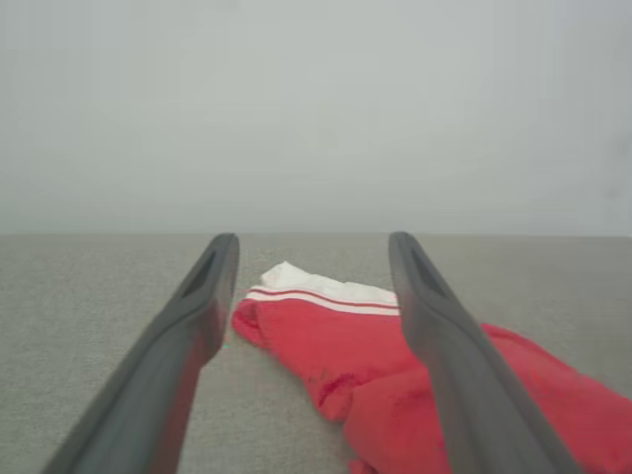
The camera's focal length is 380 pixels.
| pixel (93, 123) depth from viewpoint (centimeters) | 52.4 |
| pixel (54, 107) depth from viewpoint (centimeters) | 50.7 |
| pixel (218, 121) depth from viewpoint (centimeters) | 54.8 |
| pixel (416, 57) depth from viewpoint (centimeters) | 54.7 |
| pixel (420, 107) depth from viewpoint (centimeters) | 58.5 |
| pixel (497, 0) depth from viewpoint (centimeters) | 52.5 |
